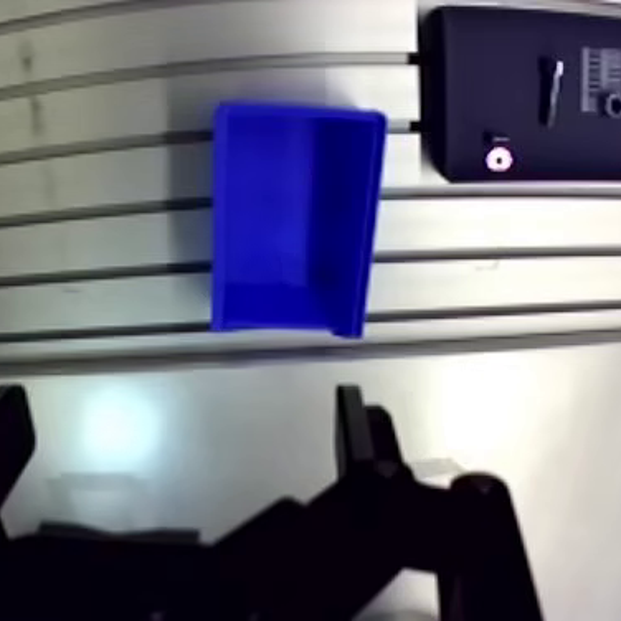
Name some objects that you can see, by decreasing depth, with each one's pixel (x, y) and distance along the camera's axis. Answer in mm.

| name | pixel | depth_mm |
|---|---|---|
| blue plastic bin | [296, 197] | 453 |
| white round part | [499, 159] | 438 |

